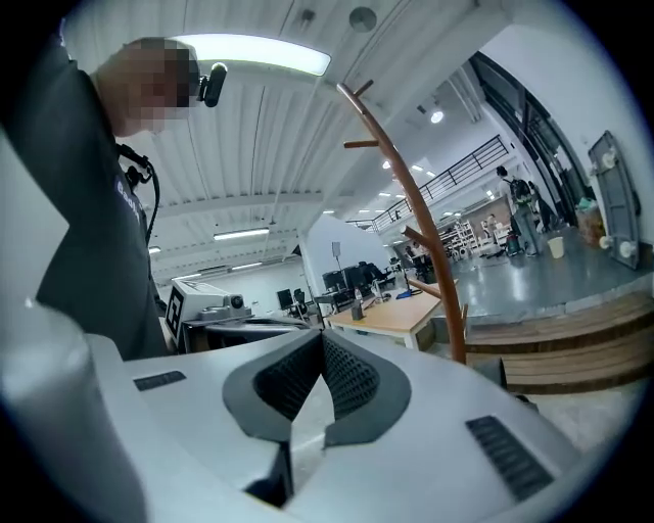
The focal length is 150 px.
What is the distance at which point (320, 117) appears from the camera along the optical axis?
4.628 ft

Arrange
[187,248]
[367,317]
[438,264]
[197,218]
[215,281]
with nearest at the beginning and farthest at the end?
1. [438,264]
2. [367,317]
3. [197,218]
4. [187,248]
5. [215,281]

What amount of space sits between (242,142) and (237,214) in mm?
1678

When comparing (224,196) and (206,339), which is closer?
(206,339)

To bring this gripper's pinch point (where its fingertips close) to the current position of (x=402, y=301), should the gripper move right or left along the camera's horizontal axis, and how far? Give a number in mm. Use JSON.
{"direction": "right", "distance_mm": 706}

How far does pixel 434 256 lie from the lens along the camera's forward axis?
27.2 centimetres

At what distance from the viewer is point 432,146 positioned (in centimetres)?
383.9

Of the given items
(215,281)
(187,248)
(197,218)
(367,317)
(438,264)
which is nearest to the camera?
(438,264)

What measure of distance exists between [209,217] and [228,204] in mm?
730

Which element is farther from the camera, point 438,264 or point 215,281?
point 215,281

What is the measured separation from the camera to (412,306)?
1066mm

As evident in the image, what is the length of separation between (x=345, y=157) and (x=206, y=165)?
6.414 ft

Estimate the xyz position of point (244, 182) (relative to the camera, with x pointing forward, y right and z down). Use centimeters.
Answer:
(205.7, -120.8, -113.3)

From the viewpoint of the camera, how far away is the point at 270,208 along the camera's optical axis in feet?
9.986

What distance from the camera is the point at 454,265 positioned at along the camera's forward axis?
3723mm

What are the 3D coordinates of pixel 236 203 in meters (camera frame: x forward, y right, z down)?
(2.278, -1.452, -0.881)

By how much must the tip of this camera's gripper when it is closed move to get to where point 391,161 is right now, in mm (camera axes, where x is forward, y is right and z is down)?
(198, 161, -271)

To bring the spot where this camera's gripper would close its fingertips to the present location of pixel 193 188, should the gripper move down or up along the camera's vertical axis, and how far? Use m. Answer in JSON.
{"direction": "up", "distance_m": 1.043}

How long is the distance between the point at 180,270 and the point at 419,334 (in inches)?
247.92

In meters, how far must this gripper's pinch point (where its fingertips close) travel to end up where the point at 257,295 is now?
5.380

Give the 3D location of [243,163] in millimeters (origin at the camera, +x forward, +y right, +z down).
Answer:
(1725, -1067, -1232)

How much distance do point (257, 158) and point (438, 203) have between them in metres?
5.932

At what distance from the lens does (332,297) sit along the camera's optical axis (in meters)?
2.924

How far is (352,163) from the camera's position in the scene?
2.082 metres

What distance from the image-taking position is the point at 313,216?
3.489m

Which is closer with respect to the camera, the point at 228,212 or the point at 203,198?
the point at 203,198

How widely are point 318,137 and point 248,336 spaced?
2.246m
